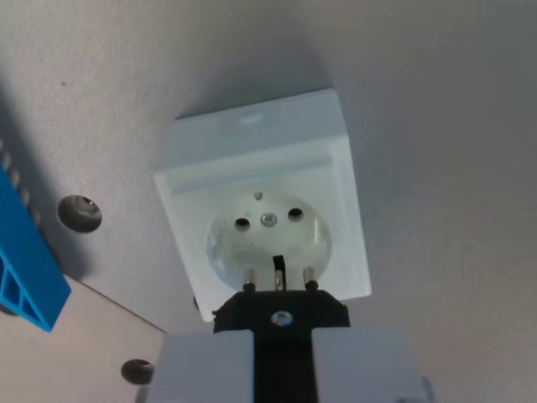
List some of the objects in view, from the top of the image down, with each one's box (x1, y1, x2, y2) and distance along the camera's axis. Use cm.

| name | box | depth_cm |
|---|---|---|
| white power socket | [154, 90, 371, 322] | 15.6 |
| blue plastic part | [0, 168, 71, 332] | 19.9 |

